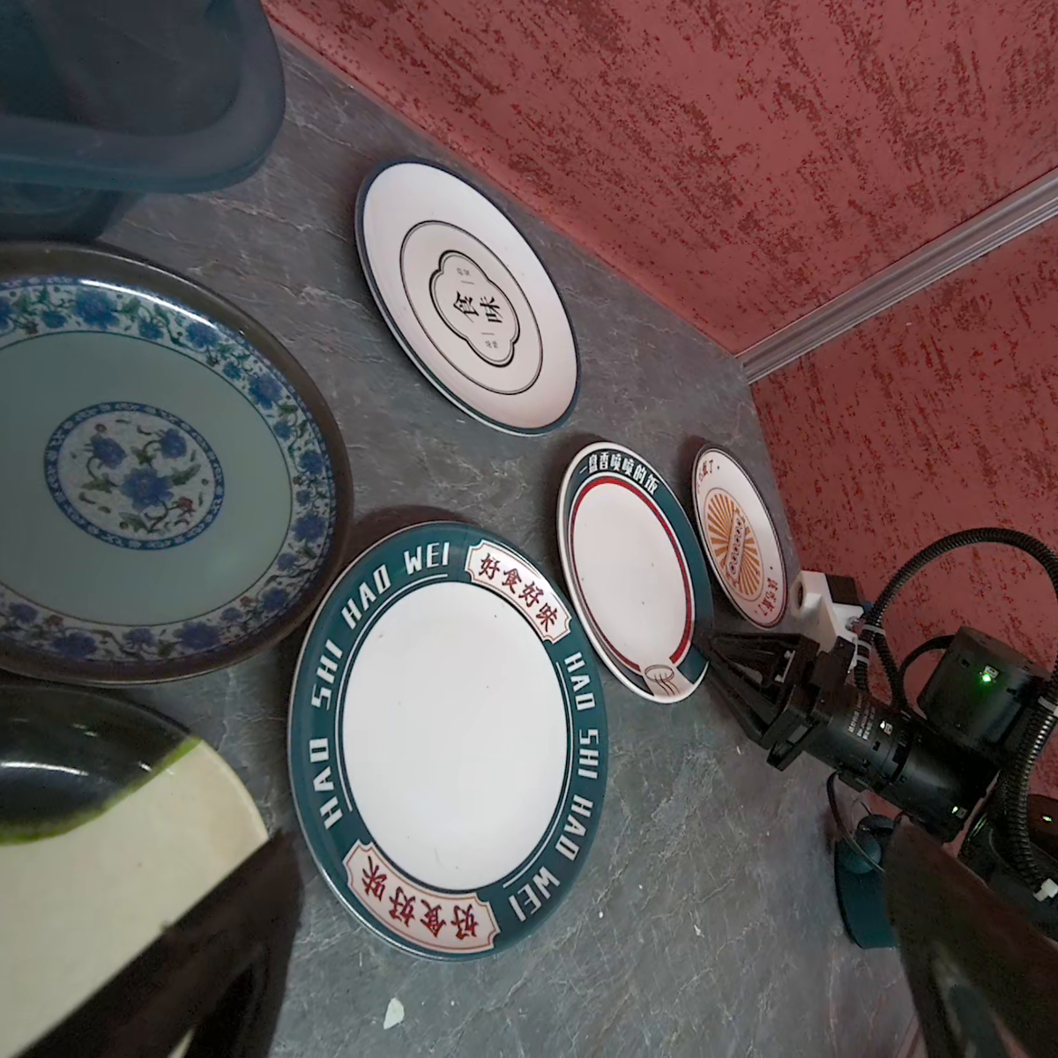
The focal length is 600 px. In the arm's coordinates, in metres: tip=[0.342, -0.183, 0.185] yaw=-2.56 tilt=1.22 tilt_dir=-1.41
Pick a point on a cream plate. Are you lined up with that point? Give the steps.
Cream plate: pixel (462, 288)
Spot straight below the gripper: (184, 903)
Error right in the image ≈ 0.056 m
Error up in the image ≈ 0.326 m
Image right, in the arm's axes = (cos(yaw), sin(yaw)) = (cos(-2.56), sin(-2.56)) = (-0.836, -0.549)
Image up, in the arm's axes = (-sin(yaw), cos(yaw)) = (0.549, -0.836)
Move = error right × image right + error up × image up = 0.056 × (-0.836, -0.549) + 0.326 × (0.549, -0.836) = (0.132, -0.303) m
Goal = tip + move = (0.342, -0.183) + (0.132, -0.303) = (0.474, -0.486) m
Length of the move = √(0.132² + (-0.303)²) = 0.331 m
Lined up (within 0.02 m)? 0.331 ≥ 0.02, so no
